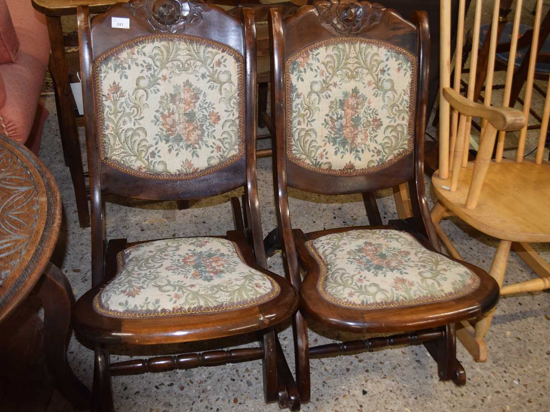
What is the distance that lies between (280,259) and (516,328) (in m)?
0.91

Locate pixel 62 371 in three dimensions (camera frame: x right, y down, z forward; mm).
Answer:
(-576, 447, 1362)

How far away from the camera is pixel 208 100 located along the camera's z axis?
145cm

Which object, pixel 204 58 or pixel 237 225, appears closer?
pixel 204 58

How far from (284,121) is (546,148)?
2186mm

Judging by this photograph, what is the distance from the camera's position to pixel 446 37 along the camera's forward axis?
1526 millimetres

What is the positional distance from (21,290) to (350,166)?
3.31ft

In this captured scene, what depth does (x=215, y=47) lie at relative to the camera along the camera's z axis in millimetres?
1405

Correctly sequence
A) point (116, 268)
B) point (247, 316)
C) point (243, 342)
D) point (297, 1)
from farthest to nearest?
point (297, 1) > point (243, 342) > point (116, 268) > point (247, 316)

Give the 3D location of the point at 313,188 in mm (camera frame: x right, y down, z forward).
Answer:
(118, -55, 1565)

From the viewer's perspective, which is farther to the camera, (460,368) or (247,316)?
(460,368)

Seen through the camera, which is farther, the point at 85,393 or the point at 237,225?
the point at 237,225

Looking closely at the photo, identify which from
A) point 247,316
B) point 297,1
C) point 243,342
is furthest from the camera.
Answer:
point 297,1

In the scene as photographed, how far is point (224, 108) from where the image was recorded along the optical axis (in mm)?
1460

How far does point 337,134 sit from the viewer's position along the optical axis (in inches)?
60.6

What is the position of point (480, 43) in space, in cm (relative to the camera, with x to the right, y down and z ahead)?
(107, -85, 268)

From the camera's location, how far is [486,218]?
1522 millimetres

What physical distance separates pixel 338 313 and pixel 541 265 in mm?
1188

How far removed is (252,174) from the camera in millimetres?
1514

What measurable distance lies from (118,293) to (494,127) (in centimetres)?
106

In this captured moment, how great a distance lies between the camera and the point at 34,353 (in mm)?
1513

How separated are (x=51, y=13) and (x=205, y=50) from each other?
587 mm

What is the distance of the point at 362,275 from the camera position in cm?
136
